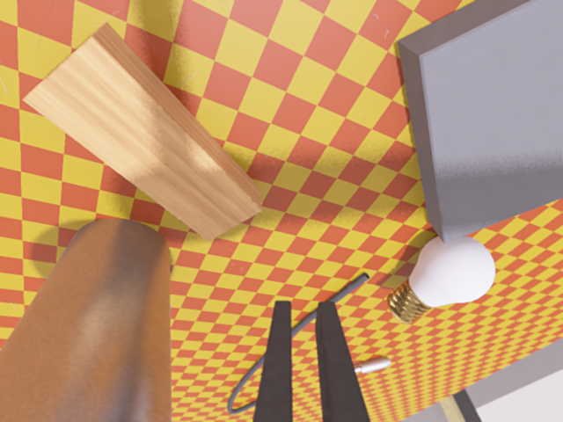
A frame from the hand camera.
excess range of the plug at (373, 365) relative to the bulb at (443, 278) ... 16.0 centimeters
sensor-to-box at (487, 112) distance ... 13.9 centimeters
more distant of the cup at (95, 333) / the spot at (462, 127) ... the spot at (462, 127)
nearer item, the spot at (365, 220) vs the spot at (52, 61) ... the spot at (52, 61)
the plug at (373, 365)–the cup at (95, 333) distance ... 32.4 centimeters
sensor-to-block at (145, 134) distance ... 12.4 centimeters
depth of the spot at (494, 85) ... 13.1 centimeters
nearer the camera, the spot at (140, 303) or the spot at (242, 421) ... the spot at (140, 303)
